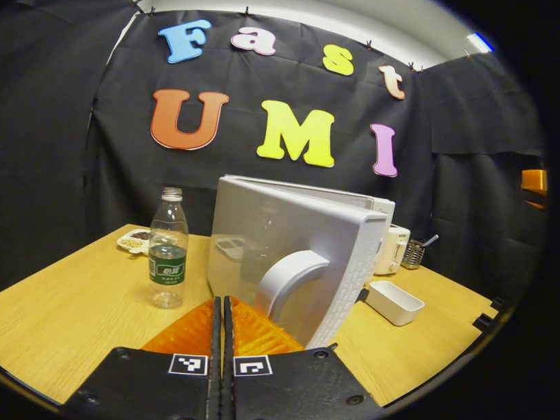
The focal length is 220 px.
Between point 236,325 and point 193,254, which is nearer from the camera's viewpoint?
point 236,325

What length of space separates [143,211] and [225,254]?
56.3cm

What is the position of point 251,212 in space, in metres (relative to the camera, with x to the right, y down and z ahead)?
(-0.032, 0.003, 0.246)

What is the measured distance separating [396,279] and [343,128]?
71.4cm

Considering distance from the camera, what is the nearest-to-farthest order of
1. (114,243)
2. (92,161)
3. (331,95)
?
(114,243)
(92,161)
(331,95)

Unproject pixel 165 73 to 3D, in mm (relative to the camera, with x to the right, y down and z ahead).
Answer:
(-424, -636, 629)

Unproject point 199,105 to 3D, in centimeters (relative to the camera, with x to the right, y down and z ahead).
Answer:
(-28.8, -45.7, 70.7)

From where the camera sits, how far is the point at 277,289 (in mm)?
128

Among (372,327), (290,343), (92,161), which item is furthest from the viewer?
(92,161)

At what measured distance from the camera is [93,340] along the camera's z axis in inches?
5.62

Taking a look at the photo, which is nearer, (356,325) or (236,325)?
(236,325)

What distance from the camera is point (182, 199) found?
717 mm

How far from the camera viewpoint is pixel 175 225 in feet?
0.873

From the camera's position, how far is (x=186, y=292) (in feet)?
1.107

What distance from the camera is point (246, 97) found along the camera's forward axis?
76.6cm

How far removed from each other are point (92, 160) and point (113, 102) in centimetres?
26.9

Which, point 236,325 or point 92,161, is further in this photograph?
point 92,161

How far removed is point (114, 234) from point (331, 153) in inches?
34.28

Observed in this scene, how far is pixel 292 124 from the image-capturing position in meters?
0.831

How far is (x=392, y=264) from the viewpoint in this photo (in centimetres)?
57.1

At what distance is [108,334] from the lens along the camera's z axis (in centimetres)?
16.7

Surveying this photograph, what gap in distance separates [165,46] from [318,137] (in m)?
0.825

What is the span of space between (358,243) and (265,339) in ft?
0.265
